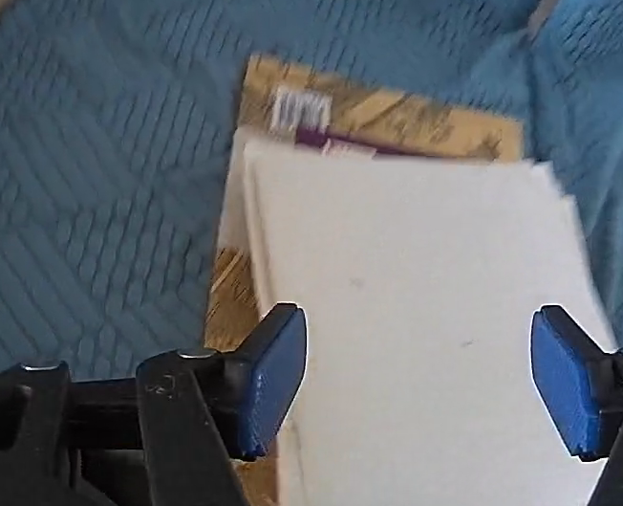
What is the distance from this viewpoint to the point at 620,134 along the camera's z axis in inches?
20.28

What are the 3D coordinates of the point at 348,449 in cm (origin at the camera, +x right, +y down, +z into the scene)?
(1.4, 8.4, 30.1)

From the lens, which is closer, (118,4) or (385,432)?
(385,432)

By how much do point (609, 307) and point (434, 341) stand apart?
16.1 cm

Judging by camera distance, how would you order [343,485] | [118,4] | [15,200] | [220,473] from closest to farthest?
[220,473] < [343,485] < [15,200] < [118,4]

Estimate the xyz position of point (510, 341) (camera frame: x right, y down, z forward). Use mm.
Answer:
(97, 45, 346)

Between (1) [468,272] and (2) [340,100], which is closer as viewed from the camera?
(1) [468,272]

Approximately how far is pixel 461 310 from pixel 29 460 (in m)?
0.294

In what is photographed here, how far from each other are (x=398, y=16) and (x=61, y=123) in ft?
0.847

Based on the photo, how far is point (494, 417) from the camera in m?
0.322

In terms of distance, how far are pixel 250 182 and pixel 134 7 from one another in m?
0.167

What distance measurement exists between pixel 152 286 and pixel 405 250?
0.128m

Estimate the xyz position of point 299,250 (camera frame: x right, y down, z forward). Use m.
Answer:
(-0.006, -0.001, 0.341)

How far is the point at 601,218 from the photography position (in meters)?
0.470

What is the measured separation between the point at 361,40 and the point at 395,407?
272 millimetres

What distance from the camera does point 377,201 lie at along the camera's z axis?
369 millimetres

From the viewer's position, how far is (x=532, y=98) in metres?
0.514

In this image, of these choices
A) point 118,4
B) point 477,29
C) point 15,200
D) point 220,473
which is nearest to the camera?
point 220,473

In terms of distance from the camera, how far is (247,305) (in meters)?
0.354

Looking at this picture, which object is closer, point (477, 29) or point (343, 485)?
point (343, 485)

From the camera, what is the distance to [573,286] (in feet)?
1.216

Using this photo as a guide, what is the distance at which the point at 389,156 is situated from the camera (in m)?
0.429

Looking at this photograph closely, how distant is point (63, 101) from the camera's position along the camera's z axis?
1.265 ft
